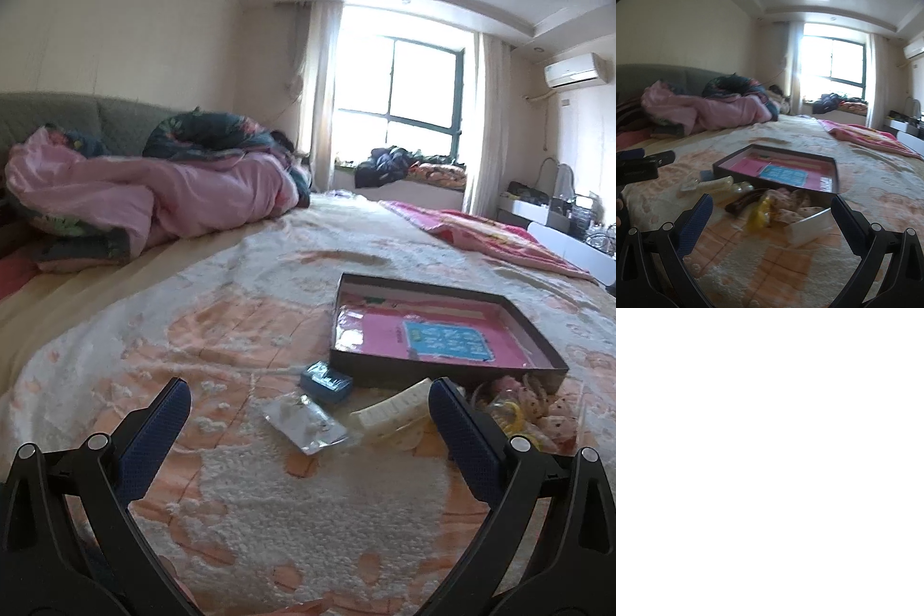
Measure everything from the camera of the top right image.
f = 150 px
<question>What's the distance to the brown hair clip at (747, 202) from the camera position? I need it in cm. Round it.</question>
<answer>26</answer>
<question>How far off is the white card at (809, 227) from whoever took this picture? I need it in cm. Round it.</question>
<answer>18</answer>
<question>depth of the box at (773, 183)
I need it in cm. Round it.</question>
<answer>29</answer>
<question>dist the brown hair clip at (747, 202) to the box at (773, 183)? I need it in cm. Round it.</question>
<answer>7</answer>
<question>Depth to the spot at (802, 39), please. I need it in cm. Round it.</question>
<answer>220</answer>
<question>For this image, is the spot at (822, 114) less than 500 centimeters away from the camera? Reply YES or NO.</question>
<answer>YES</answer>
